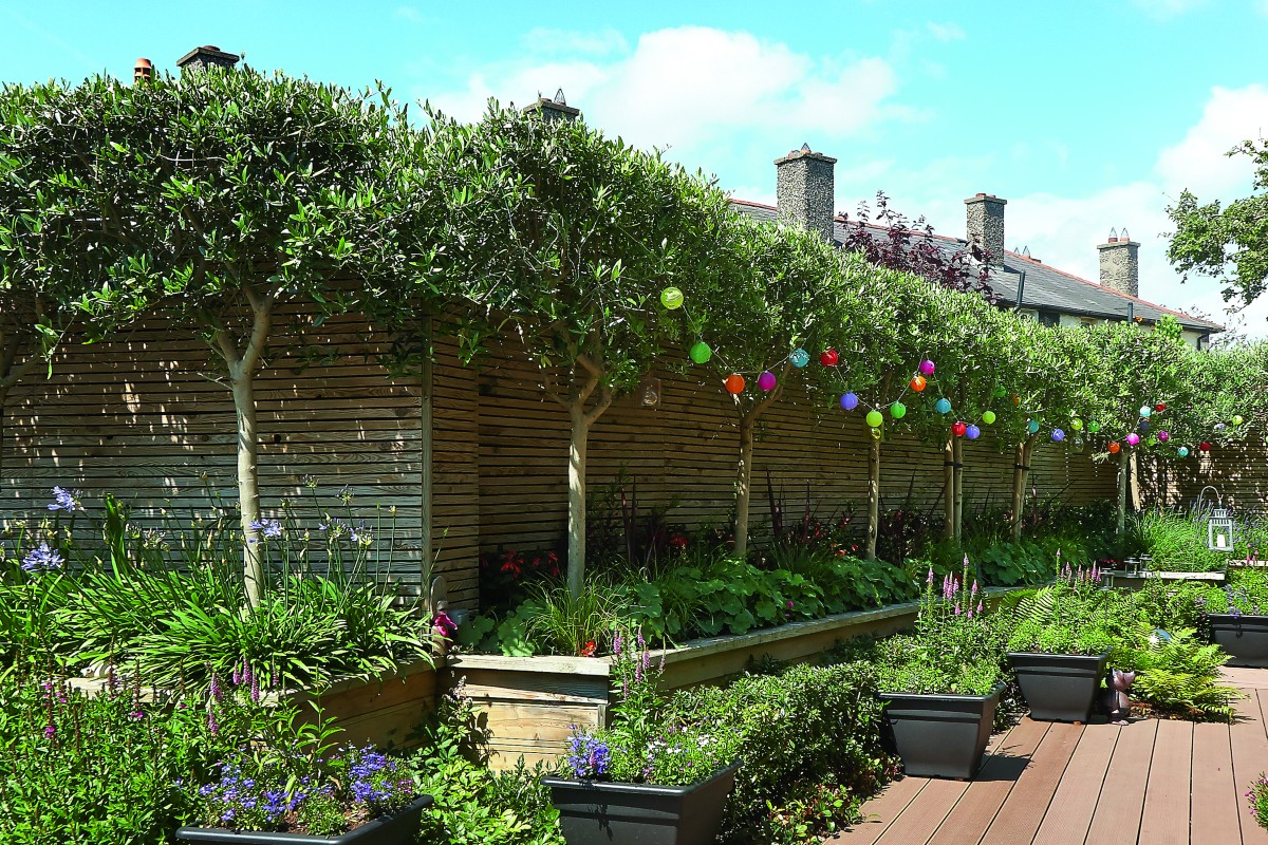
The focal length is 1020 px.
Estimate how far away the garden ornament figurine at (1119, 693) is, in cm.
657.4
